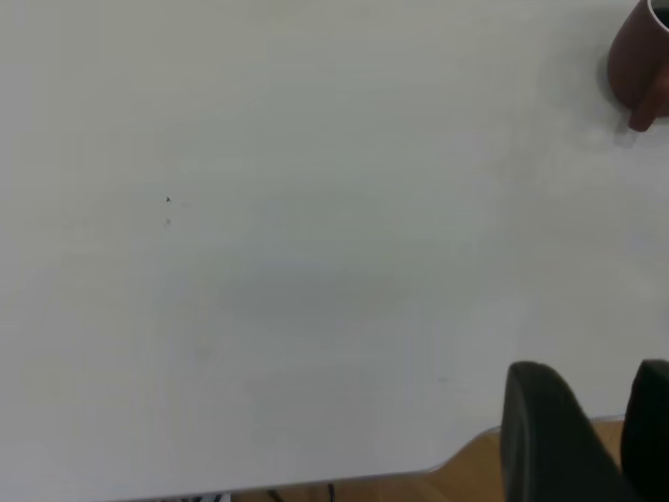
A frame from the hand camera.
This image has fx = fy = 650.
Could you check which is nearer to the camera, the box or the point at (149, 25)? No box in view.
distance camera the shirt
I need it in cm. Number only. Not in the image.
